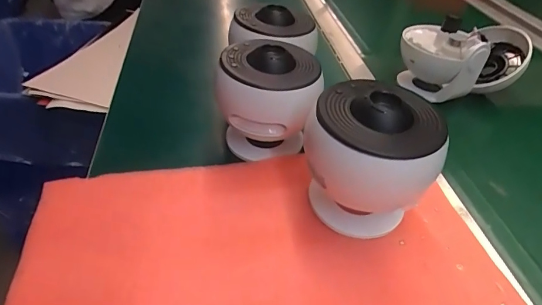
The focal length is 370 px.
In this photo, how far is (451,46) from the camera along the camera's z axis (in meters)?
0.500

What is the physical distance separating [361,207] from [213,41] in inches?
20.11

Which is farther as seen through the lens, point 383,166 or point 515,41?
point 515,41

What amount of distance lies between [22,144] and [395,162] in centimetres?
78.6

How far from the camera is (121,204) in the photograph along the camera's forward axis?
34.8 centimetres

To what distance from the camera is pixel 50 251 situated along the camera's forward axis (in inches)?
12.01

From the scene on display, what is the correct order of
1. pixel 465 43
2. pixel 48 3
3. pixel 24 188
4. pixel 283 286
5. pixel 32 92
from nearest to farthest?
1. pixel 283 286
2. pixel 465 43
3. pixel 32 92
4. pixel 24 188
5. pixel 48 3

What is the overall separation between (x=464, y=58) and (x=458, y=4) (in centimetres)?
55.9

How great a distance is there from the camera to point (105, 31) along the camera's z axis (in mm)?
1012

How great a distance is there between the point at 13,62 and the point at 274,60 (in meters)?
0.937

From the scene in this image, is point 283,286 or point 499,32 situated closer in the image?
point 283,286

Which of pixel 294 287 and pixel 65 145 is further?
pixel 65 145

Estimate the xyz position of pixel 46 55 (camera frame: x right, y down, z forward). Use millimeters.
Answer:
(-612, -265, 1014)

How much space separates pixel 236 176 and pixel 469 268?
22.9cm

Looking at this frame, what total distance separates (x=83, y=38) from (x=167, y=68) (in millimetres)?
281

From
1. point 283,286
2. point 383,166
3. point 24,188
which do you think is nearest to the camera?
point 383,166

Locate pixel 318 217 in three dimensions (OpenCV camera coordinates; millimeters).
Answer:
(45, 61, 352)

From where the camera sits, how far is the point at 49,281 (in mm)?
289

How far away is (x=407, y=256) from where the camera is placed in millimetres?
328

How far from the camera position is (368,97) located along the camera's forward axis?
29.8 centimetres

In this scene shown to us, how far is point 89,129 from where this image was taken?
0.749 m

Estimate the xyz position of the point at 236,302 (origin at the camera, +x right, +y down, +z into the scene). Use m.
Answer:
(-0.027, 0.119, 0.294)

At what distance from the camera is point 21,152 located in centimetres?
77.7
